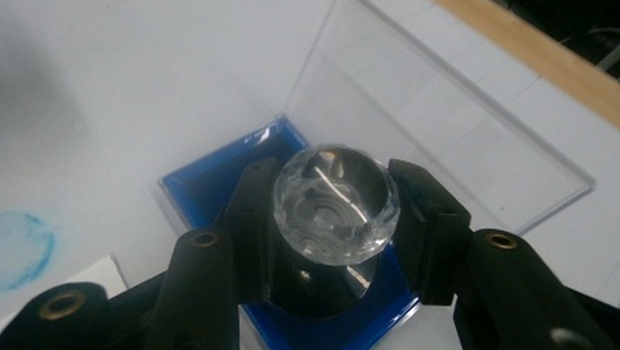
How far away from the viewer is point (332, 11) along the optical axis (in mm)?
303

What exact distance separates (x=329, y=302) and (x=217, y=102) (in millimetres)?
177

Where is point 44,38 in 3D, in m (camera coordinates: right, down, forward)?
(-0.200, -0.103, 0.245)

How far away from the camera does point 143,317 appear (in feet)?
0.206

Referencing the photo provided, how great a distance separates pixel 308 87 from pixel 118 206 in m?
0.152

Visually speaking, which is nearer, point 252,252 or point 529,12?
point 252,252

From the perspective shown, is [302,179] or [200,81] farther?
[200,81]

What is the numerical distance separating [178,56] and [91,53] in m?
0.063

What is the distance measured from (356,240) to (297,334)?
0.088 m

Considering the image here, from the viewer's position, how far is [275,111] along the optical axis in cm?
23.5

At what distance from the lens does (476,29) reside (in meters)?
0.341

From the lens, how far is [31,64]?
0.231 metres

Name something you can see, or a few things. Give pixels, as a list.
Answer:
- clear faceted knob [335,214]

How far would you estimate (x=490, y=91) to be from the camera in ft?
0.893

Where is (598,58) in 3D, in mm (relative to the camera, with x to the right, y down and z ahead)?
(1145, -464, 1321)

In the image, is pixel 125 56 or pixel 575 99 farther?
pixel 575 99

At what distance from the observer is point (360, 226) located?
3.40 inches

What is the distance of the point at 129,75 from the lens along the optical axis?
23.7 cm
